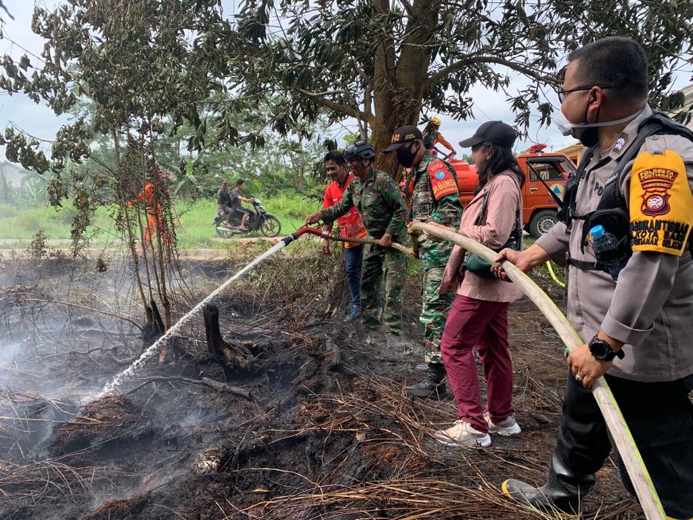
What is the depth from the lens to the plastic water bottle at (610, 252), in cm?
145.6
